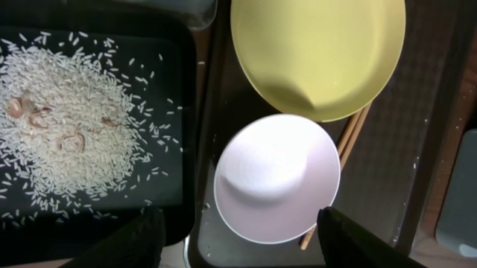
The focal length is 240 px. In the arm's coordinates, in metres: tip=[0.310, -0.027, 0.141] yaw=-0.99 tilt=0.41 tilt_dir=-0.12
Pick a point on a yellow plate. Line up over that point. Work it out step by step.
Yellow plate: at (318, 47)
Where the gripper would land: (198, 147)
Gap right in the picture ≈ 0.125 m
Gap up in the picture ≈ 0.101 m
Picture right, in the arm's axes = (cos(yaw), sin(yaw)) = (cos(-0.99), sin(-0.99)) = (0.549, -0.836)
Picture up, in the arm's axes = (-sin(yaw), cos(yaw)) = (0.836, 0.549)
Move = gap right × picture right + gap up × picture up = 0.125 × (0.549, -0.836) + 0.101 × (0.836, 0.549) = (0.153, -0.049) m
Goal = tip + move = (0.310, -0.027) + (0.153, -0.049) = (0.463, -0.076) m
Distance to move = √(0.153² + (-0.049)²) = 0.161 m
Lined up before moving (within 0.02 m)? 0.161 ≥ 0.02, so no
